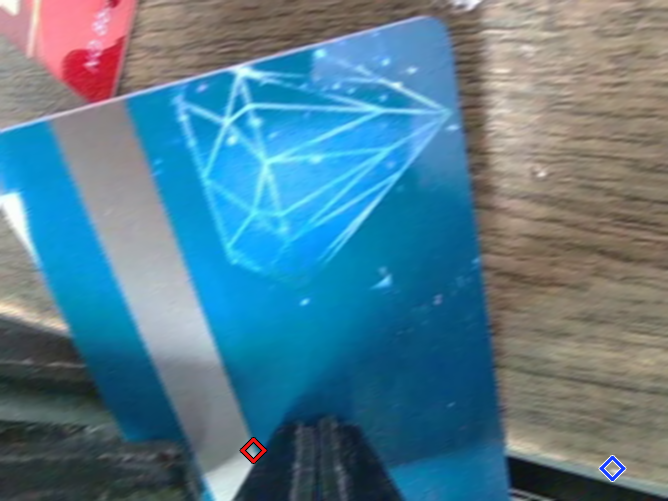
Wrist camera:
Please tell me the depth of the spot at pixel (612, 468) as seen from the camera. 9.5 cm
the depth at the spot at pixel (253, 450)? 9.5 cm
